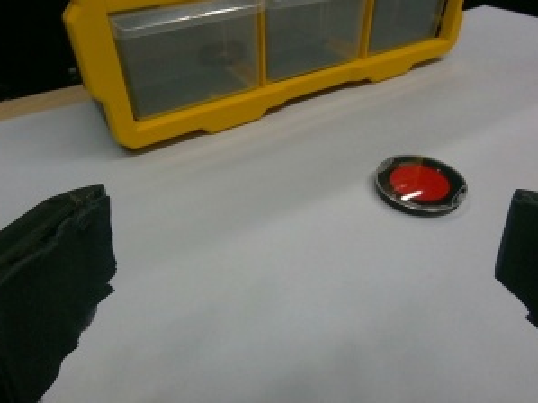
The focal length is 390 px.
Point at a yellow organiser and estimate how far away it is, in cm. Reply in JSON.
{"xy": [202, 45], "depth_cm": 30.1}
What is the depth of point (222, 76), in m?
0.326
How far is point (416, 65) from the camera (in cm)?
45.1
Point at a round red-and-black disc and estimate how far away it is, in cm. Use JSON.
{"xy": [420, 184], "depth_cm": 27.1}
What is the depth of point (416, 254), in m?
0.232
